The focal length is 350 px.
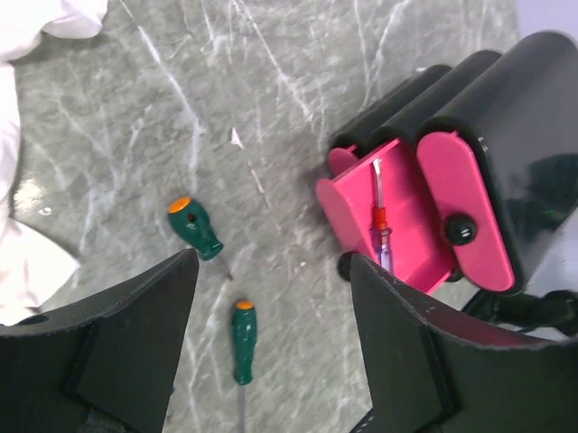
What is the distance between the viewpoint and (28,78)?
26.3 cm

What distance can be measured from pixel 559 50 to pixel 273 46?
0.905 feet

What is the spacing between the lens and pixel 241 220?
1.206 feet

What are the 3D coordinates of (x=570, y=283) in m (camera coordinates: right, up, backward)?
(0.674, -0.155, -0.833)

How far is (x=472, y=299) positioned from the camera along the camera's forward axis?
2.030ft

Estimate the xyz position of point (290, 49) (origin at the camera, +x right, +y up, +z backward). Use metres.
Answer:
(0.003, 0.184, -0.381)

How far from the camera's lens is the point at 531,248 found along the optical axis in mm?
320

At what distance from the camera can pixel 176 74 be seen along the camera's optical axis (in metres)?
0.321

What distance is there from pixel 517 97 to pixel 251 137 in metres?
0.242

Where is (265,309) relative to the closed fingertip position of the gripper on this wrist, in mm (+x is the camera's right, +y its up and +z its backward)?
(-19, -83, -242)

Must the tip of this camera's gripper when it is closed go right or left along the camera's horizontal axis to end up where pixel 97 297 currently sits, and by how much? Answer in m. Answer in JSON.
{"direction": "left", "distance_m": 0.045}

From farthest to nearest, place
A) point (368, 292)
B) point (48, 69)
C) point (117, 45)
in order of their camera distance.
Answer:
1. point (117, 45)
2. point (48, 69)
3. point (368, 292)

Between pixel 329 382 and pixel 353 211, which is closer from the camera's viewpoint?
pixel 353 211

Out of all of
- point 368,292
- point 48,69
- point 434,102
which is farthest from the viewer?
point 434,102

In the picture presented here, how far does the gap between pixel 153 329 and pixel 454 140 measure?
0.855 feet

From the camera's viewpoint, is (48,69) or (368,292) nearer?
(368,292)

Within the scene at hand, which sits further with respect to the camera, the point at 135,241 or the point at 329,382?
the point at 329,382

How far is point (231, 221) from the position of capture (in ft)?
1.186

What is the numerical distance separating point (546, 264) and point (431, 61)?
546mm

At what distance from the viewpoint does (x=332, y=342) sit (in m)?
0.450

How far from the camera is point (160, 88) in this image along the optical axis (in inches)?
12.36

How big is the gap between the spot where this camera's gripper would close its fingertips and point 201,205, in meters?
0.212

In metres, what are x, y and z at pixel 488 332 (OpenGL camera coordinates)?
(0.041, -0.023, -0.071)

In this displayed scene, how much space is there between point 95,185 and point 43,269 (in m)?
0.076

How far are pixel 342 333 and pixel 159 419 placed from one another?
1.231 feet

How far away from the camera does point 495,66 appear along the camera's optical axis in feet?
1.068

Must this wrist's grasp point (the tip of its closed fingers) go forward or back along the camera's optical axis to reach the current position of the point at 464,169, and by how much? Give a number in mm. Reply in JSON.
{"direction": "forward", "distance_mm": 137}
